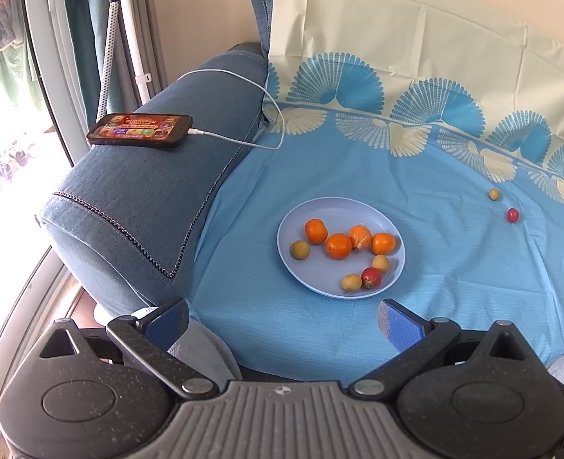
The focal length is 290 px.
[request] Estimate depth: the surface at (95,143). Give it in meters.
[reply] 0.365 metres
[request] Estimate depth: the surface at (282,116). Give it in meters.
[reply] 0.743 metres
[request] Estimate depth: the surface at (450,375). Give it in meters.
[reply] 0.055 metres
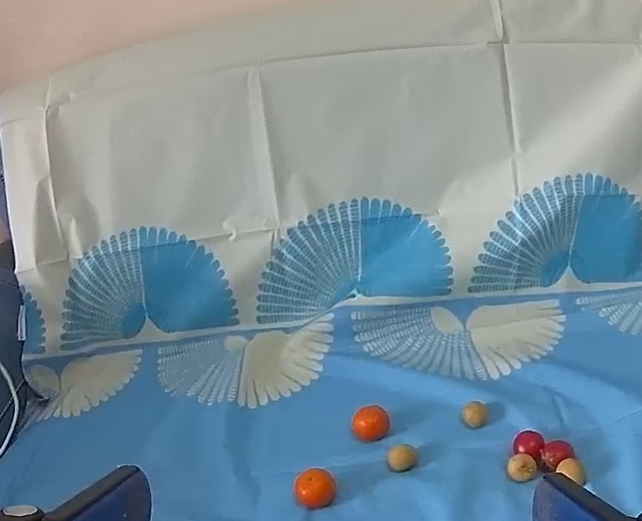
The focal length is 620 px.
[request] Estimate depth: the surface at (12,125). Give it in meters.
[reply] 0.841 metres
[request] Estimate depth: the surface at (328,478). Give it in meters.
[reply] 0.560 metres
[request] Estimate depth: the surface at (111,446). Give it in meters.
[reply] 0.696 metres
